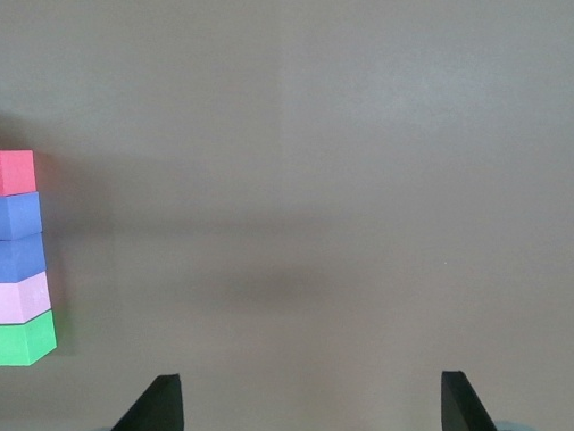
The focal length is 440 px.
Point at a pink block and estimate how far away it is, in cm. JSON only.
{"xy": [1, 303], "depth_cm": 60.4}
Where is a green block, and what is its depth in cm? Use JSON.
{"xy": [11, 344], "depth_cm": 61.5}
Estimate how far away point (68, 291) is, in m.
0.668
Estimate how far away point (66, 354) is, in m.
0.686
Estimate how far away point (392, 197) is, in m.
0.636
